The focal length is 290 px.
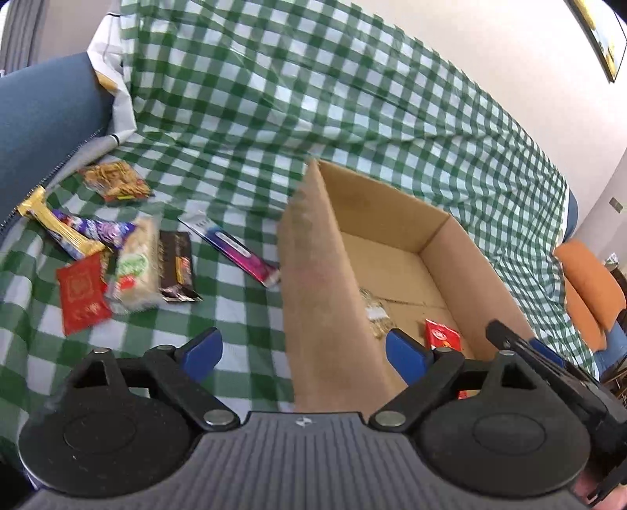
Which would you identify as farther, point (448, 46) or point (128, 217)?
point (448, 46)

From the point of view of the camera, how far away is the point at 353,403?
0.175 m

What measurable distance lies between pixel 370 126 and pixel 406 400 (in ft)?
2.060

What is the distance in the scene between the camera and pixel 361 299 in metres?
0.203

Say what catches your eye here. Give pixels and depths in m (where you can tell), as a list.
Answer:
- purple wrapper [94, 229]: 0.254 m
- rice cracker packet [135, 266]: 0.249 m
- open cardboard box [325, 274]: 0.251 m
- red spicy snack packet [443, 337]: 0.354 m
- orange cushion [591, 282]
- dark chocolate packet [176, 266]: 0.295 m

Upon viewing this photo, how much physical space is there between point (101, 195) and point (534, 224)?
1.324 meters

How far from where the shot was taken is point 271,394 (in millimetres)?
253

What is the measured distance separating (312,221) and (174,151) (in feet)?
1.117

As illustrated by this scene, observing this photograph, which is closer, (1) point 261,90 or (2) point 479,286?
(2) point 479,286

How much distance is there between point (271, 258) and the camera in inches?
15.76

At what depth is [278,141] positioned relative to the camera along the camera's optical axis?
21.92 inches

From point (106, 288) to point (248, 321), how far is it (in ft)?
0.508

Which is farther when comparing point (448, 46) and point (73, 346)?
point (448, 46)

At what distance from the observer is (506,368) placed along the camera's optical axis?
0.076 meters

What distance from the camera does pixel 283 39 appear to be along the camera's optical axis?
47.1 cm

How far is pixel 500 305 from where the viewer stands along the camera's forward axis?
0.347 meters

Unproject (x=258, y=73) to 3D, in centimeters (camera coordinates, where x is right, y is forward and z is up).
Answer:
(-9.3, 47.4, 36.4)

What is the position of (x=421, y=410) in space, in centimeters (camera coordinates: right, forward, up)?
(2.9, 6.2, -3.7)
